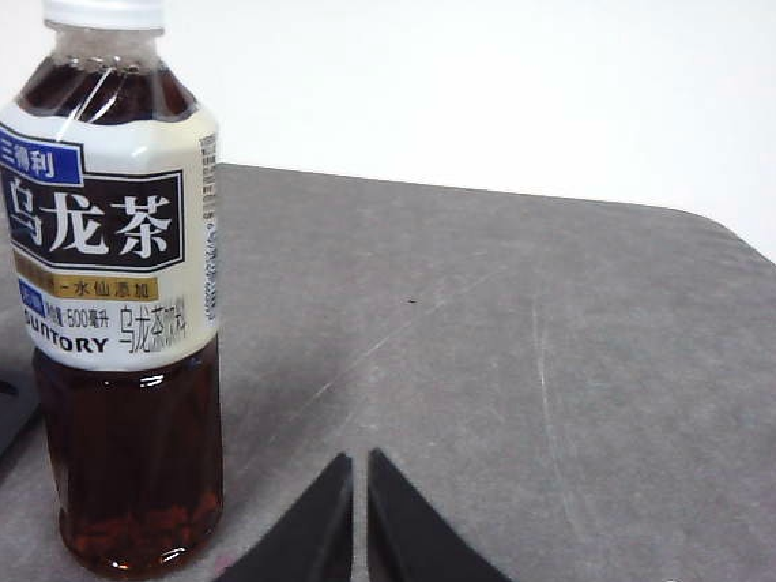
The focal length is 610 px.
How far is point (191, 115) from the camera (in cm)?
17.2
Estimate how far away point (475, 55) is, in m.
0.62
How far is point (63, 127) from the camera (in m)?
0.16
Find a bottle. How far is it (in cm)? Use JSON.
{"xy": [105, 143], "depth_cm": 15.7}
